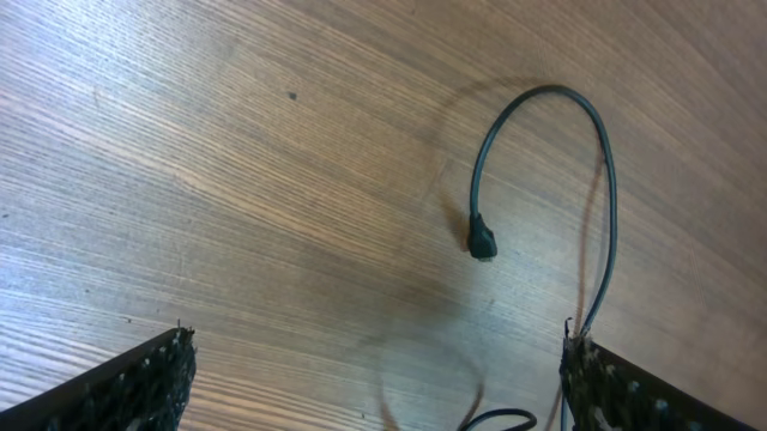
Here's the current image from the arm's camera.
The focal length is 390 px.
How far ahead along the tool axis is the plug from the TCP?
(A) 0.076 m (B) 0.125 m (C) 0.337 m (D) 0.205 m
D
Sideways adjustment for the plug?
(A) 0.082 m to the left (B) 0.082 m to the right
B
